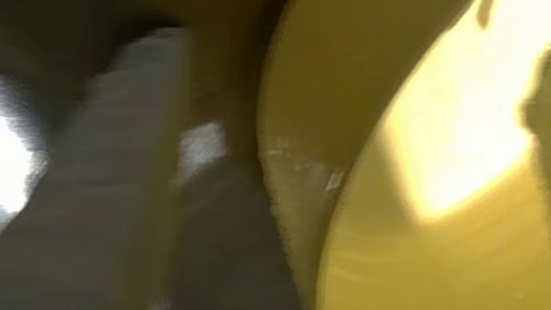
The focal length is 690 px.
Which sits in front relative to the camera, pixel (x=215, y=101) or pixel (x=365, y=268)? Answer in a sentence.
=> Pixel (x=215, y=101) and pixel (x=365, y=268) differ in depth, and the closer of them is pixel (x=215, y=101).
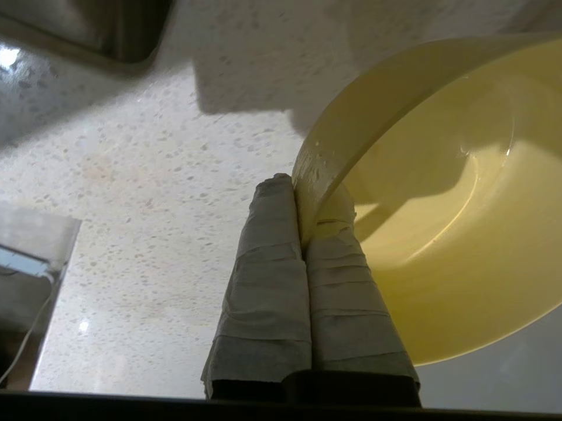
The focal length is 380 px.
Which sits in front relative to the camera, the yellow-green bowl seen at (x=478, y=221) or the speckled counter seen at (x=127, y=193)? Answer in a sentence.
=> The yellow-green bowl seen at (x=478, y=221) and the speckled counter seen at (x=127, y=193) differ in depth, and the closer of them is the yellow-green bowl.
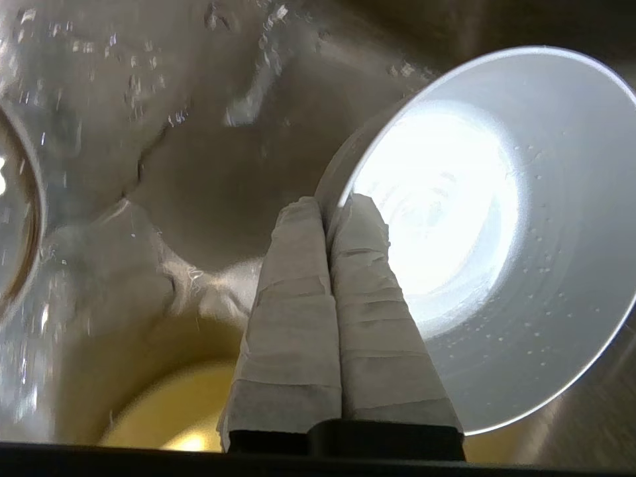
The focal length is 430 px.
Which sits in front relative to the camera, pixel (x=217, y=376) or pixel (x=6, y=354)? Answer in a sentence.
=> Pixel (x=217, y=376) and pixel (x=6, y=354) differ in depth, and the closer of them is pixel (x=6, y=354).
